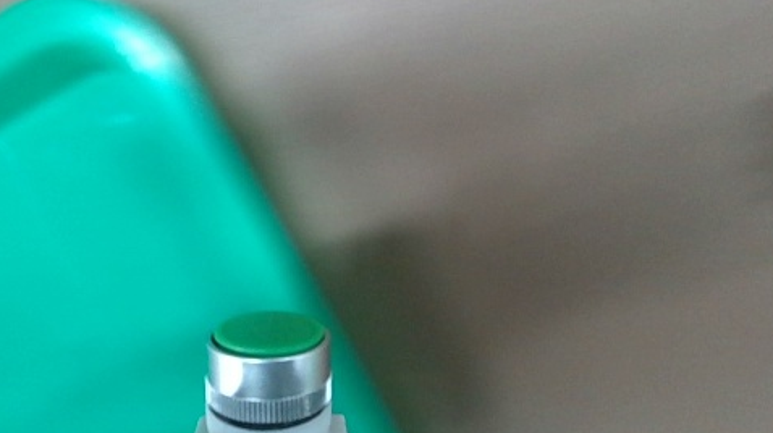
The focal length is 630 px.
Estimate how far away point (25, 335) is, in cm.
25.4
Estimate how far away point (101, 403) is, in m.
0.261
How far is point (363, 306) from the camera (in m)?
0.237
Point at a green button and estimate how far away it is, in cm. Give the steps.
Position in the image: (261, 335)
Endpoints: (214, 334), (324, 334)
Size in pixels = 324 - 214 = 110 px
Physical size ≈ 2.4 cm
Distance from the camera = focal length × physical size / size in pixels = 630 × 2.4 / 110 = 13.7 cm
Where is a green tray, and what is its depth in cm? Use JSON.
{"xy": [26, 230], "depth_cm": 23.9}
